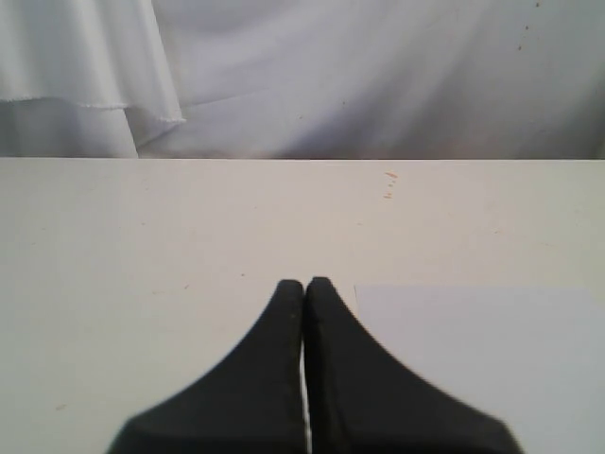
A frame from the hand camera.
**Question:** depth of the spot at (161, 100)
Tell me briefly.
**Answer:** In camera coordinates, the spot at (161, 100) has a depth of 802 mm.

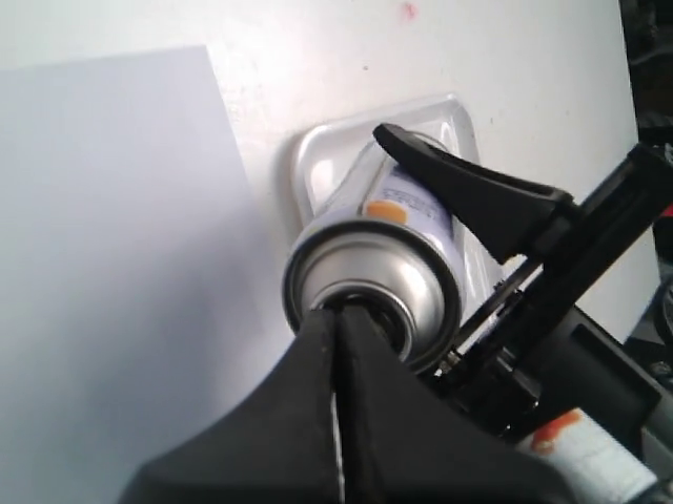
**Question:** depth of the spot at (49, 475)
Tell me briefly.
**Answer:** In camera coordinates, the spot at (49, 475) has a depth of 205 mm.

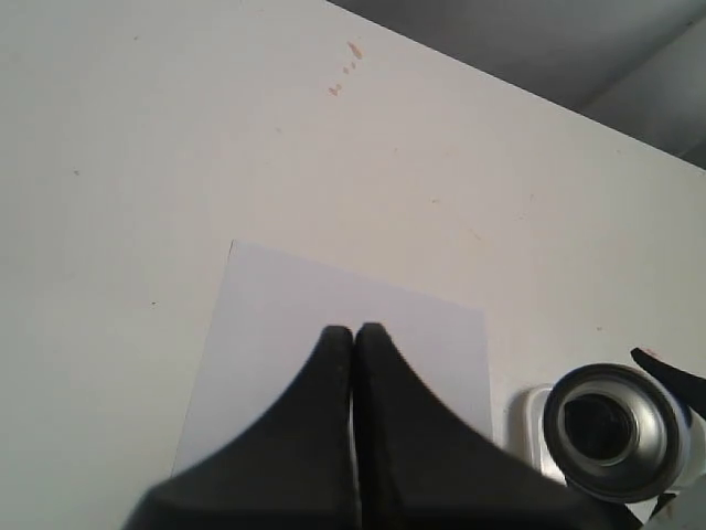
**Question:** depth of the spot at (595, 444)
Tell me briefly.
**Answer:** In camera coordinates, the spot at (595, 444) has a depth of 243 mm.

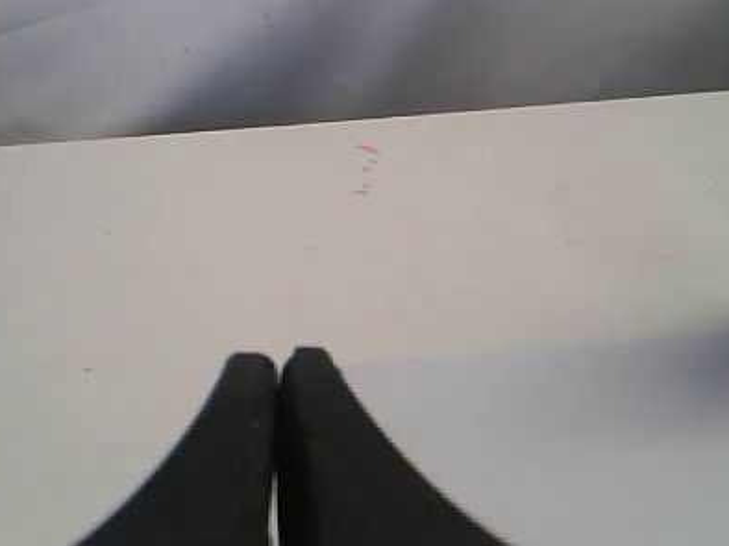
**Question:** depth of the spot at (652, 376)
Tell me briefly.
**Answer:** In camera coordinates, the spot at (652, 376) has a depth of 449 mm.

